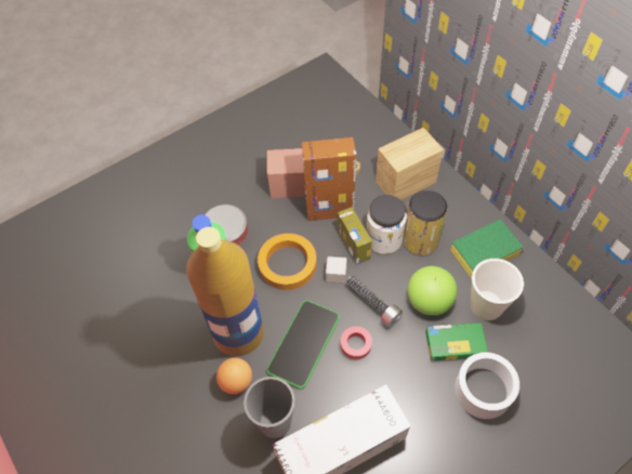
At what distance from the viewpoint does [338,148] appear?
107.3 cm

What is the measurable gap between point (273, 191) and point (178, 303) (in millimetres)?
282

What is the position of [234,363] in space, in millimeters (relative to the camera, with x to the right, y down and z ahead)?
(-130, 201, 1016)

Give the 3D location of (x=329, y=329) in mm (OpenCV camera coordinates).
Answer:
(23, 159, 1092)

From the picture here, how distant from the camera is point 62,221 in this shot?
4.061ft

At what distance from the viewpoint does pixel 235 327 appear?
38.69 inches

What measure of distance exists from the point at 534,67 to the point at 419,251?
0.421 m

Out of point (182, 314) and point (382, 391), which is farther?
point (182, 314)

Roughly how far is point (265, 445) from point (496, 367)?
1.286 feet

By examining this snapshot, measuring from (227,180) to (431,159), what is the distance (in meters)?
0.406

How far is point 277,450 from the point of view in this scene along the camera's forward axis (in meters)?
0.928

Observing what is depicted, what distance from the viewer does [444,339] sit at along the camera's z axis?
1.062 meters

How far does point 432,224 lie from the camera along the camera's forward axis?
1.081m

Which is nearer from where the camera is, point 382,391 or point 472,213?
point 382,391

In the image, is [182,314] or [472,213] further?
[472,213]

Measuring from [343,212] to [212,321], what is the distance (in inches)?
12.77

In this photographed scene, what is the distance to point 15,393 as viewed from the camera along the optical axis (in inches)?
41.60

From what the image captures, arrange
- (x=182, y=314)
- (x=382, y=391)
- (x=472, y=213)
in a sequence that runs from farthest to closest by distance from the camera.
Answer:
(x=472, y=213) > (x=182, y=314) > (x=382, y=391)

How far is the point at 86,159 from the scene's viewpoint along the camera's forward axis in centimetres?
212.1

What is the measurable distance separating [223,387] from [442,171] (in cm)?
60.9

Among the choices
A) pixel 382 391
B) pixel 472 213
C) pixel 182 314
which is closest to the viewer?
pixel 382 391

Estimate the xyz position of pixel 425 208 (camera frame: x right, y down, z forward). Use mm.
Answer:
(188, -49, 1083)

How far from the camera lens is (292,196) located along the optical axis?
125.1 centimetres
